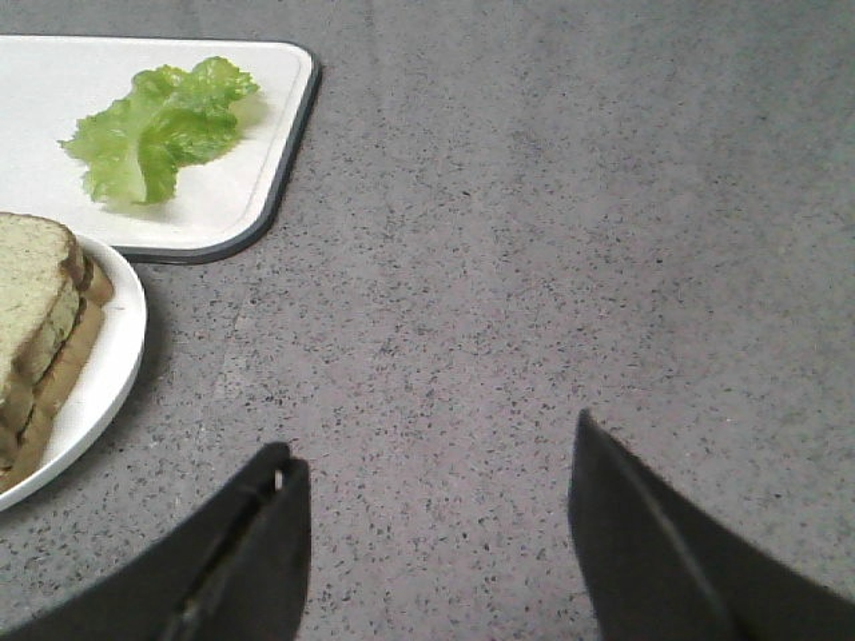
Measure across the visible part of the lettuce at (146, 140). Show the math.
Physical size ≈ 13.3 cm
Edges: (86, 189), (237, 69)
Size in pixels = √((237 − 86)² + (189 − 69)²) = 193 px
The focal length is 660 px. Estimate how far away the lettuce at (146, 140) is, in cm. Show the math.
Distance from the camera = focal length × physical size / size in pixels = 660 × 13.3 / 193 = 45.5 cm
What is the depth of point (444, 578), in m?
0.27
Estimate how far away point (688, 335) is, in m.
0.35
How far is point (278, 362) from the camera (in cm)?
34.1
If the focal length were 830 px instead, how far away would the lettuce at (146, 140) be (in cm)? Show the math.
Distance from the camera = focal length × physical size / size in pixels = 830 × 13.3 / 193 = 57.2 cm
